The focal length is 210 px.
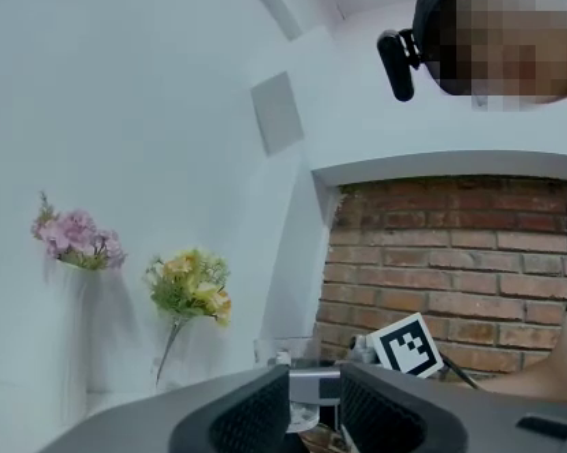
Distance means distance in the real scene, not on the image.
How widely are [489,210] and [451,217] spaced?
10.8 centimetres

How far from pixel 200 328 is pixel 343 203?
552mm

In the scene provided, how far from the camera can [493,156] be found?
1.089ft

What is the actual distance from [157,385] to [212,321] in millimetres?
189

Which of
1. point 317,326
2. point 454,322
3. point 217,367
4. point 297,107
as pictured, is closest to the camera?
point 454,322

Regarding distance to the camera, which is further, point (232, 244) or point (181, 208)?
point (232, 244)

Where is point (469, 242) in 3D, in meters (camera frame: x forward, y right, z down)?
(0.389, 0.453, 0.018)

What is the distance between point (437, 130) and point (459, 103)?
0.457ft

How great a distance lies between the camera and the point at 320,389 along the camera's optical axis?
0.14 m

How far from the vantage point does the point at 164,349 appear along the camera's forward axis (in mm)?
351

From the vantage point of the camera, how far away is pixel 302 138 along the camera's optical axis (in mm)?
603

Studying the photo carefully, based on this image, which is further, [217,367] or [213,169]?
[213,169]

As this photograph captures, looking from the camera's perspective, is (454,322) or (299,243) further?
(299,243)

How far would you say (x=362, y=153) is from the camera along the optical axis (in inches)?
20.69

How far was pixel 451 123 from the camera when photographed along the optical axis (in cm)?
41.0

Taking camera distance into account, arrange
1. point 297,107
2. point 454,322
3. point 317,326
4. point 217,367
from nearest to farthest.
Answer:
point 454,322 → point 217,367 → point 317,326 → point 297,107

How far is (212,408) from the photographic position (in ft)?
0.18

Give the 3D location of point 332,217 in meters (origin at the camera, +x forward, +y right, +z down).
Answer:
(0.661, 0.157, -0.032)

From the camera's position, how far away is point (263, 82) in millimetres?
602

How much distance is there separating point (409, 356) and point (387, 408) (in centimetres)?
13.2

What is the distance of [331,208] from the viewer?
667 mm

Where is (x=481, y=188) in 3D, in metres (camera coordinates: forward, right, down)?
(0.421, 0.529, -0.133)

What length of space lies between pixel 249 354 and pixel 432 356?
369 mm
